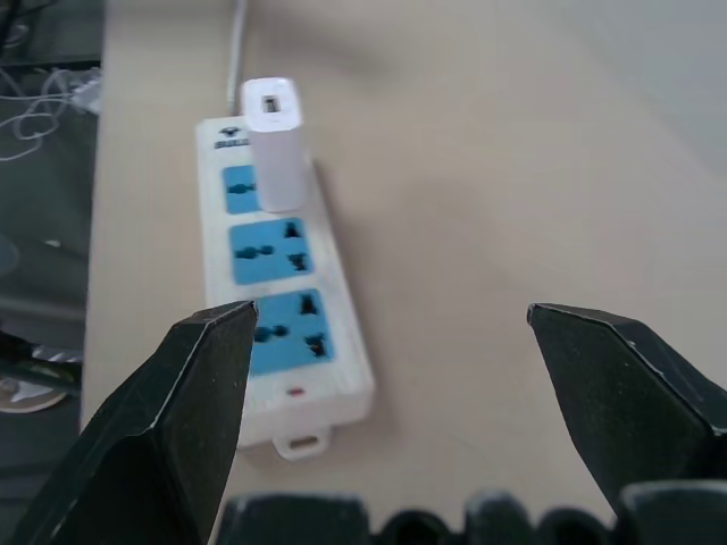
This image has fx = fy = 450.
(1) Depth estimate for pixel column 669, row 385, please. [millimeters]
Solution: Looks like 63 mm.
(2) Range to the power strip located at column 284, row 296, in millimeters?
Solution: The camera is 188 mm from the power strip located at column 284, row 296.
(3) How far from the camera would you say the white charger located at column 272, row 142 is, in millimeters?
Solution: Looks like 187 mm.
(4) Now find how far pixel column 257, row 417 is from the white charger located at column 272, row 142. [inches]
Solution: About 4.3 in apart.
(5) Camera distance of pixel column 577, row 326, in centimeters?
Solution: Somewhere near 8.4 cm.
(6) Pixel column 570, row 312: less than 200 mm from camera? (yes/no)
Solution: Yes.
